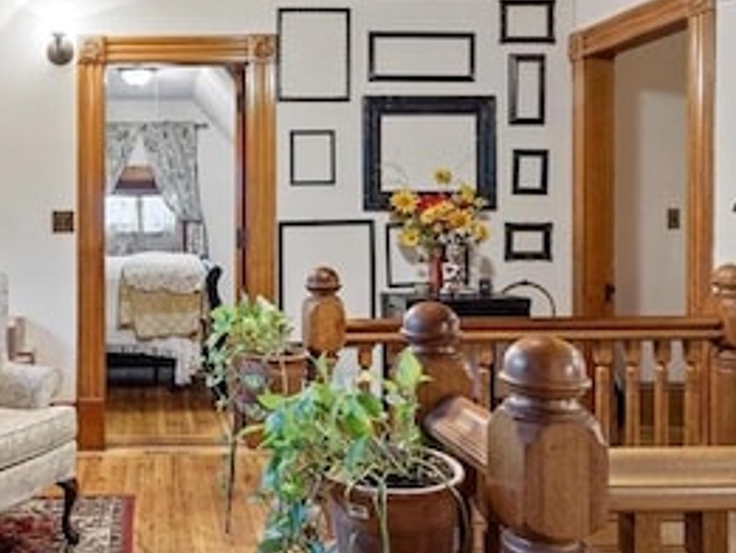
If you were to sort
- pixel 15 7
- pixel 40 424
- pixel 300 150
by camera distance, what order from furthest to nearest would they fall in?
pixel 300 150
pixel 15 7
pixel 40 424

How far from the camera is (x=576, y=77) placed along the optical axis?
13.5ft

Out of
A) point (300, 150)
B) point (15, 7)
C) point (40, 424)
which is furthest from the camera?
point (300, 150)

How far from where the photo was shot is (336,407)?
125 centimetres

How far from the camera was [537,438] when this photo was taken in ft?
3.37

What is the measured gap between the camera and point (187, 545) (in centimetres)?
274

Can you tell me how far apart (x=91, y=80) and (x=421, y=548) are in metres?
2.96

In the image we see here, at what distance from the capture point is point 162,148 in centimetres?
724

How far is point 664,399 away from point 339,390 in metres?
1.89

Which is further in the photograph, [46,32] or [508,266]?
[508,266]

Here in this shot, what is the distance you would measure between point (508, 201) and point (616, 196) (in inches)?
31.0

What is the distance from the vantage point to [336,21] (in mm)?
3817

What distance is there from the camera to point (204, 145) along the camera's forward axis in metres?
7.36

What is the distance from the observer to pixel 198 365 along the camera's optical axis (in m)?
4.61

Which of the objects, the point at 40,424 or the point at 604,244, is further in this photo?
the point at 604,244

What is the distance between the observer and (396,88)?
3.94m

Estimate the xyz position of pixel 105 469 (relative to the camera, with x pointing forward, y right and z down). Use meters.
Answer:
(3.39, -1.21, 0.90)

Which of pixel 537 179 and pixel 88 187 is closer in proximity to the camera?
pixel 88 187

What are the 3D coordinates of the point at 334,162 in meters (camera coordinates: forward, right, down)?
(3.89, -0.19, -0.58)

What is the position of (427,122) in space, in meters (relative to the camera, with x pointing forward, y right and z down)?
(4.00, 0.26, -0.79)

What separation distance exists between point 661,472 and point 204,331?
3786mm

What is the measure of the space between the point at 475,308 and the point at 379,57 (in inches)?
52.0

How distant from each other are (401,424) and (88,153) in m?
2.76
